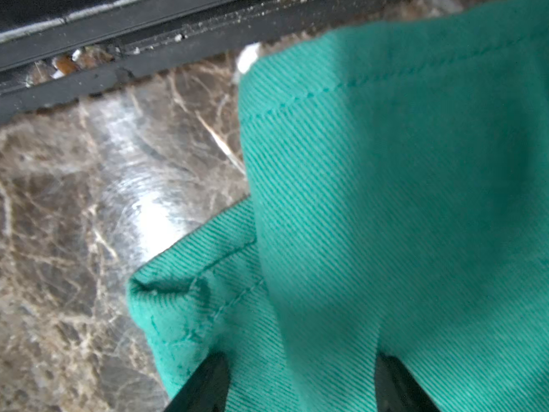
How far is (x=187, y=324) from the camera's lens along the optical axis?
8.9 cm

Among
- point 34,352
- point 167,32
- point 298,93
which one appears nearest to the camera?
point 298,93

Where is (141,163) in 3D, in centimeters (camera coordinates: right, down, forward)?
(-4.0, -1.2, 9.1)

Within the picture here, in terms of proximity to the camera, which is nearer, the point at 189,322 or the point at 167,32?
the point at 189,322

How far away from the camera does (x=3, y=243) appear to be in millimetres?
96

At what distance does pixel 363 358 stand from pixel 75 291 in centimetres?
9.5

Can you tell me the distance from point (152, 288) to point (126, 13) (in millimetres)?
113

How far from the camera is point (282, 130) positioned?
0.08 metres

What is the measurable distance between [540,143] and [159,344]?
133 millimetres

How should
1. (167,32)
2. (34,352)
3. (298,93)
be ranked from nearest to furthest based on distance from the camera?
1. (298,93)
2. (34,352)
3. (167,32)

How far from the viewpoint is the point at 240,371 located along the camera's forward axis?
0.09 m

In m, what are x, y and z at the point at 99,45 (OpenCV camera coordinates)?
(-0.077, -0.067, 0.134)

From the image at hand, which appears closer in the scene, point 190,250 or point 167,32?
point 190,250

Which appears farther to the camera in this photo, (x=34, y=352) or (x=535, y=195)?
(x=34, y=352)

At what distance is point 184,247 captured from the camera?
9.1cm

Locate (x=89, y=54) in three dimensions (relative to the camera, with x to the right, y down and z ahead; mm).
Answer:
(-82, -63, 135)

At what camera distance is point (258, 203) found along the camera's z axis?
87 millimetres

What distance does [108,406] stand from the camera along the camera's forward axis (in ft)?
0.34

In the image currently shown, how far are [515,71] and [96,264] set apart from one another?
0.14 metres

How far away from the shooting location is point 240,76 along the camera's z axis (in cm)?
8.6

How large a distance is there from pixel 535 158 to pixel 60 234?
150 mm

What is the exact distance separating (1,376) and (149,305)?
6.0cm

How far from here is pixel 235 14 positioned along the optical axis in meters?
0.13
